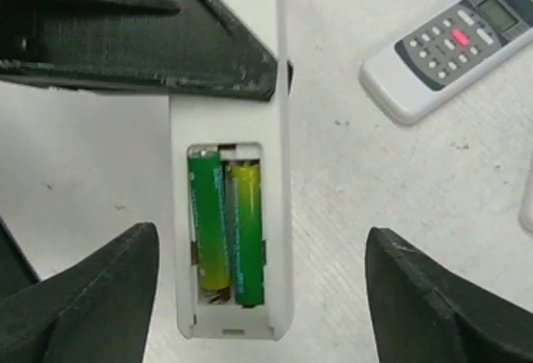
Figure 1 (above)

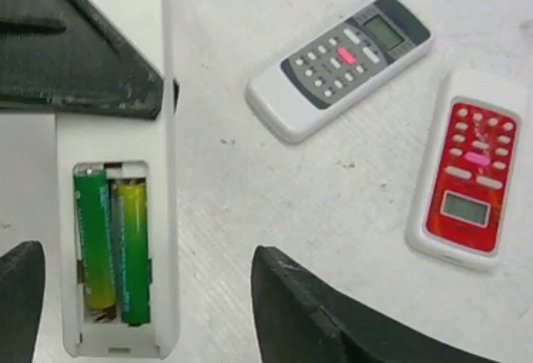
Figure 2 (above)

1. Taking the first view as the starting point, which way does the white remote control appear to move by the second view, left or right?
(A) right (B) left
(B)
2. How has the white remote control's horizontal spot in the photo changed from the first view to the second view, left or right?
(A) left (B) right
(A)
